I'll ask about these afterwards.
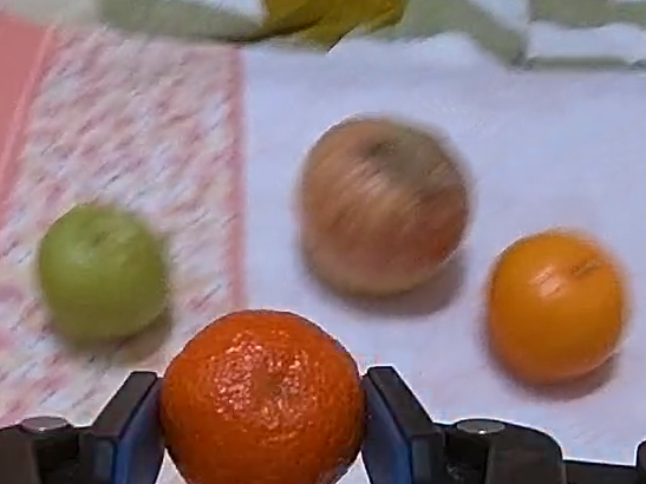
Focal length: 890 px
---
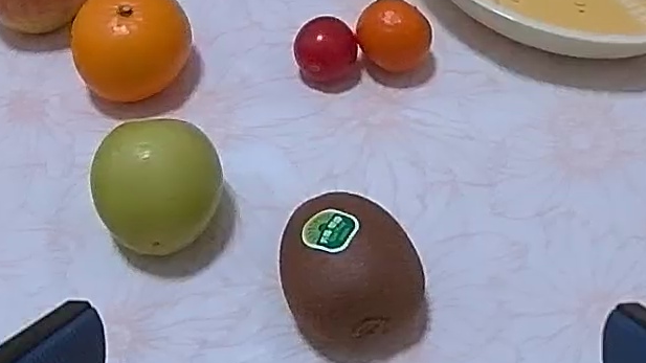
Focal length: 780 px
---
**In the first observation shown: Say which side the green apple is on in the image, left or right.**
left

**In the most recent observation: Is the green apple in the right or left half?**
left

